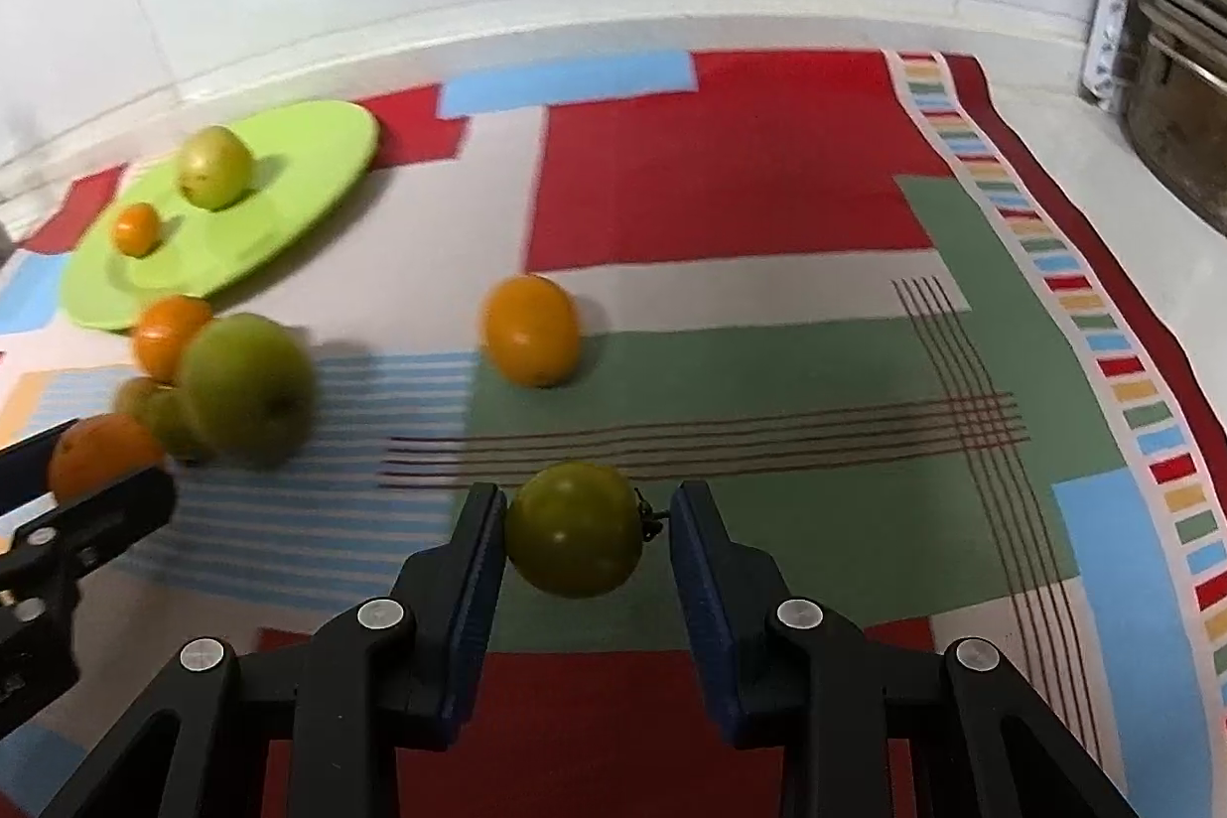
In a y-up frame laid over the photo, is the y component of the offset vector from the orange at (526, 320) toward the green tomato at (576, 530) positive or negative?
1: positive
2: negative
2

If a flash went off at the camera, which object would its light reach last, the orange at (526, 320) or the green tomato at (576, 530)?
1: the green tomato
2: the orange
2

